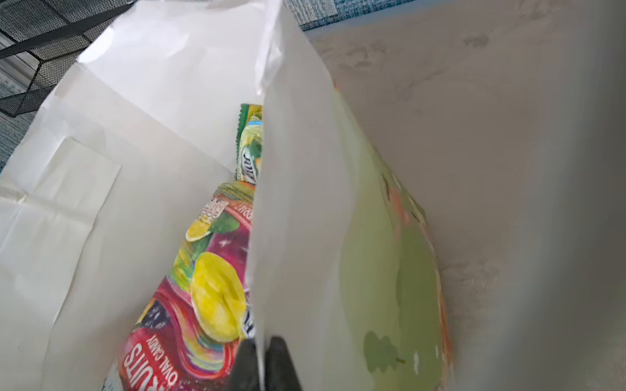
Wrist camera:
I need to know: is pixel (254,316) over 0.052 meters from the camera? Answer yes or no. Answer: Yes.
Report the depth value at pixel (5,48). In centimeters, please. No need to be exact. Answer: Pixel (5,48) sits about 55 centimeters away.
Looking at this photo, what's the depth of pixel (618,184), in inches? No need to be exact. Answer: 12 inches, roughly.
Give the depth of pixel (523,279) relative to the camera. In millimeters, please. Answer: Estimated at 311 millimeters.
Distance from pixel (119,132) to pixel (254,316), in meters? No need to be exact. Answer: Estimated: 0.15 meters.
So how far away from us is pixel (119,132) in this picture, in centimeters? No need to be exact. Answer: Roughly 20 centimeters.
